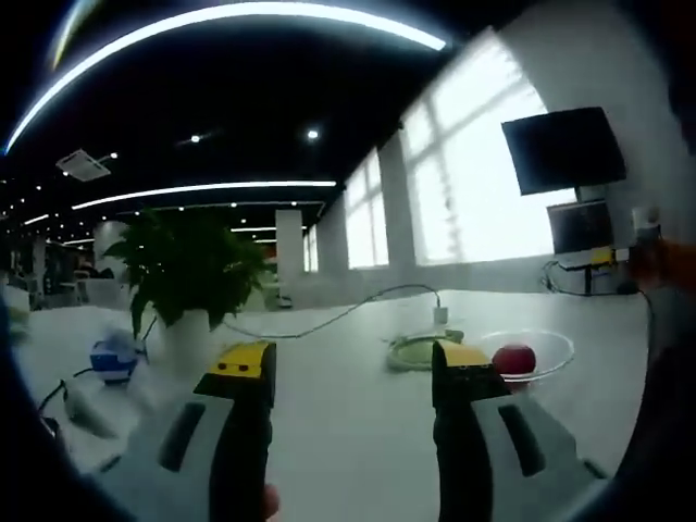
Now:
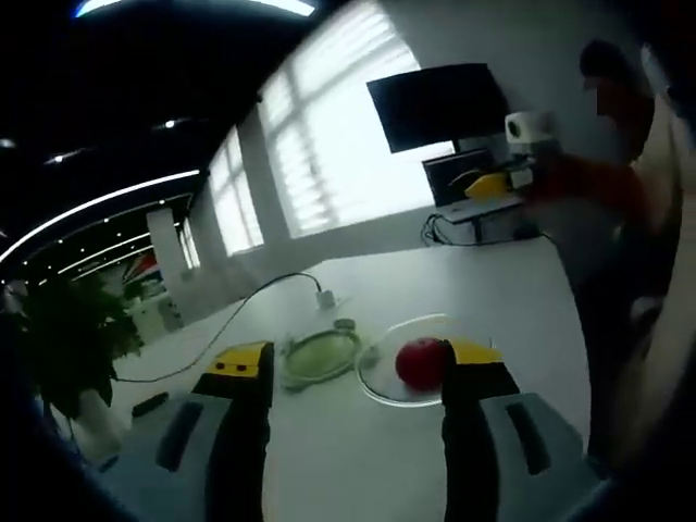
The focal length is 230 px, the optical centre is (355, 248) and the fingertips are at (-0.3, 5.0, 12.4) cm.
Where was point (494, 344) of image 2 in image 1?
[569, 365]
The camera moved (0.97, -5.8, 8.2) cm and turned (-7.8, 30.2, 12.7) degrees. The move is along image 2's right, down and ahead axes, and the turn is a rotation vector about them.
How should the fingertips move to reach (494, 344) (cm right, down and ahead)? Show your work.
In image 1: (569, 365)
Lens distortion: too large to triangulate
Estimated depth ~ 27.1 cm
Right of the camera ~ 20.3 cm
Down from the camera ~ 14.0 cm
From the fingertips = (right, down, depth) - fingertips = (20.3, 14.0, 27.1) - (-0.3, 5.0, 12.4) = (20.6, 9.0, 14.7) cm
Is that point where the fingertips would close? no
